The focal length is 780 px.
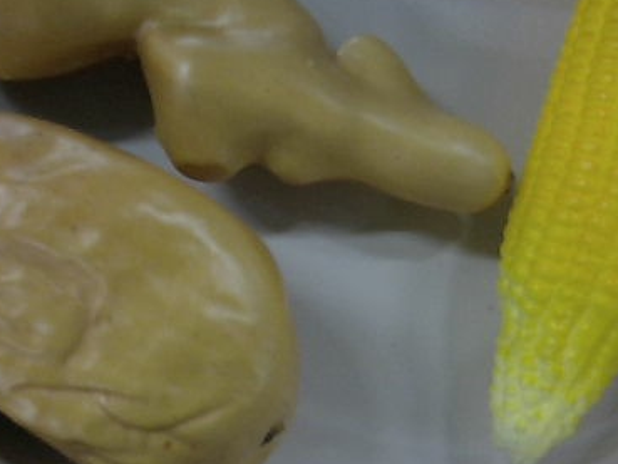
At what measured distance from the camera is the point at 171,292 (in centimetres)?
13.2

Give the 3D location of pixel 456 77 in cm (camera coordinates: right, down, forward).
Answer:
(3.8, -3.9, 20.0)

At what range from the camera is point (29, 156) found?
13.5cm

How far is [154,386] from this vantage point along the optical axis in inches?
5.10

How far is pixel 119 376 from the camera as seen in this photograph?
129 millimetres

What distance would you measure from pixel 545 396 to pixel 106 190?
0.096 meters

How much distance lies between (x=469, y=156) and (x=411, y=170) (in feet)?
0.045

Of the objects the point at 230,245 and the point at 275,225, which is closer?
the point at 230,245

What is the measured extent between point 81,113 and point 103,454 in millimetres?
93

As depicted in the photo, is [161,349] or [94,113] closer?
[161,349]

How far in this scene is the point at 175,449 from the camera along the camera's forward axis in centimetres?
13.2

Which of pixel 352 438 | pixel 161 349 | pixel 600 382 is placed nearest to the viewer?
pixel 161 349

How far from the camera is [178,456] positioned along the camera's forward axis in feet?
0.435

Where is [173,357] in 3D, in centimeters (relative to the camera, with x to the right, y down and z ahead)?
(-2.3, 2.1, 13.0)

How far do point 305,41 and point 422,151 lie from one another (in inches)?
1.39

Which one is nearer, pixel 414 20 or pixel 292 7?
pixel 292 7

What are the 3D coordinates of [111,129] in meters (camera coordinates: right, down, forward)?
(-0.049, -0.025, 0.192)

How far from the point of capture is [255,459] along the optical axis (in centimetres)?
14.7

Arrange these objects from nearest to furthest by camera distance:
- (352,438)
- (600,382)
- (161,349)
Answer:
(161,349)
(600,382)
(352,438)

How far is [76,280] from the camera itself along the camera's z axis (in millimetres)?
129

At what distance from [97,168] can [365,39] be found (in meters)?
0.076

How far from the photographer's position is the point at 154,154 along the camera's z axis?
0.630ft
